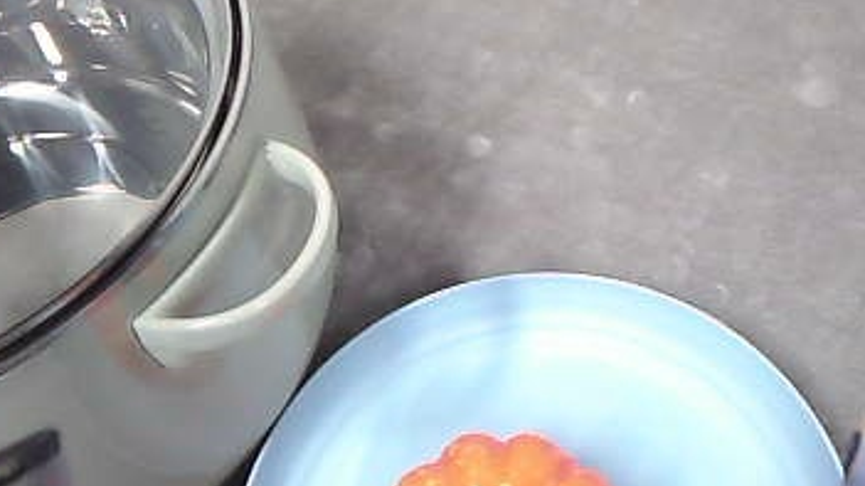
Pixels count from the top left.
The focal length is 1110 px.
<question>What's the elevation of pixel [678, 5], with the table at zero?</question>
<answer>It's 0.0 cm up.</answer>
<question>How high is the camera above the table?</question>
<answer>It's 36.7 cm up.</answer>
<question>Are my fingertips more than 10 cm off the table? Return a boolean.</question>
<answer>true</answer>
